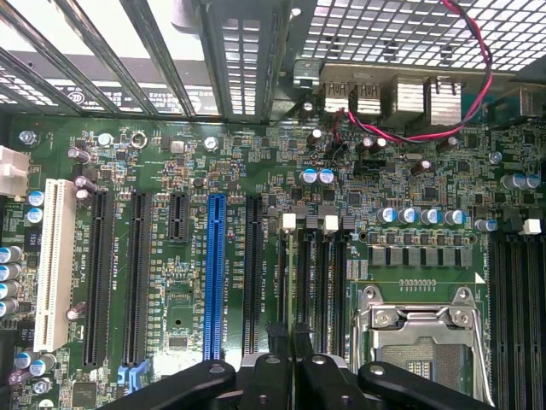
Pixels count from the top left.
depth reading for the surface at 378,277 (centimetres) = 19.1
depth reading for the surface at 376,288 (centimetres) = 19.0
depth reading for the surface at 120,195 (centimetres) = 18.5
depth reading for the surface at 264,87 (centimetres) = 14.7
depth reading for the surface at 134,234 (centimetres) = 18.2
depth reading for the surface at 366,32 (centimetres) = 13.7
